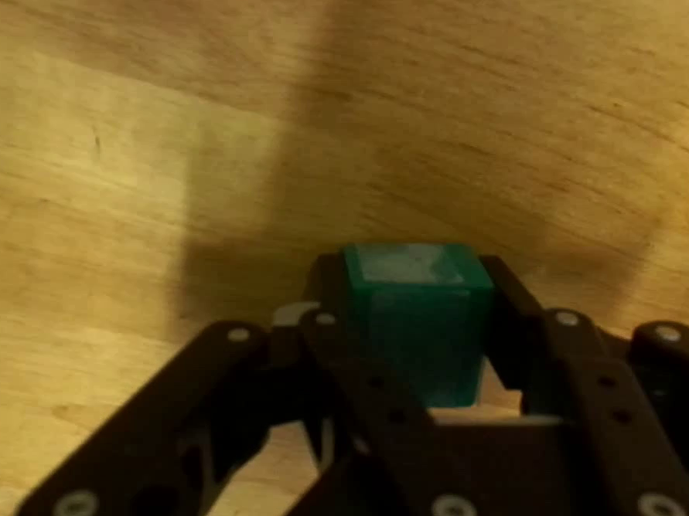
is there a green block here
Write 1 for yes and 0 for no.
1

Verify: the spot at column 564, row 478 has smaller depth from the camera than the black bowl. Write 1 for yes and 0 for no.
I don't see any black bowl in this image.

